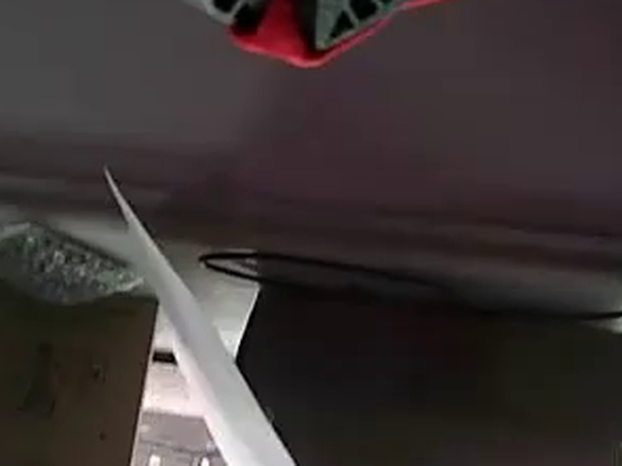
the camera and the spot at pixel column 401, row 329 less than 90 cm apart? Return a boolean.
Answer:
True
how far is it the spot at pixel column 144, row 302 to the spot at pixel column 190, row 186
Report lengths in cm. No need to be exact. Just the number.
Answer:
8
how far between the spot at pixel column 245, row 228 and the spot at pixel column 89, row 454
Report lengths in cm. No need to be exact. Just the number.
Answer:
14
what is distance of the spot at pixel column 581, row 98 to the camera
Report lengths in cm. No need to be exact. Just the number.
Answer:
49
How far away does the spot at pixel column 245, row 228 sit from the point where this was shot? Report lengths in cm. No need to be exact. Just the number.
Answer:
44
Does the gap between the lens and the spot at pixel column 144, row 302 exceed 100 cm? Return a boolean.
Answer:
False
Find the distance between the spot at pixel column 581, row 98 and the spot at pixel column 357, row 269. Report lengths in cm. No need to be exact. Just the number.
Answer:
15
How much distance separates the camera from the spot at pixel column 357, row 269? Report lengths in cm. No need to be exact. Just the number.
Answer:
44
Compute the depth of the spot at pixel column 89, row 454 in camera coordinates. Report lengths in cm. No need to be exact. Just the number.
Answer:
46
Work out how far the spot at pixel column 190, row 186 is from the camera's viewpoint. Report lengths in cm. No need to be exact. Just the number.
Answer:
45
